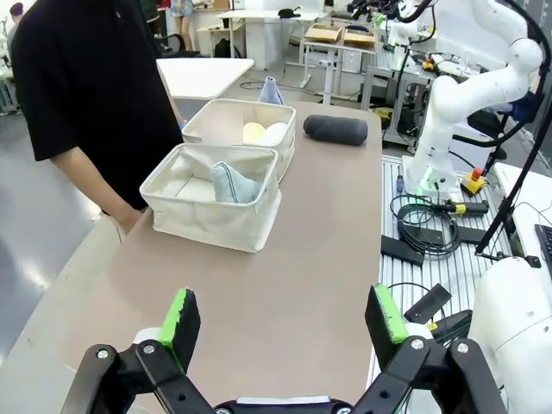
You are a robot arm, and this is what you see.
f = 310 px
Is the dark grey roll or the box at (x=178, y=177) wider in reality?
the box
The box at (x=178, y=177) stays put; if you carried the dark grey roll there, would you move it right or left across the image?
left
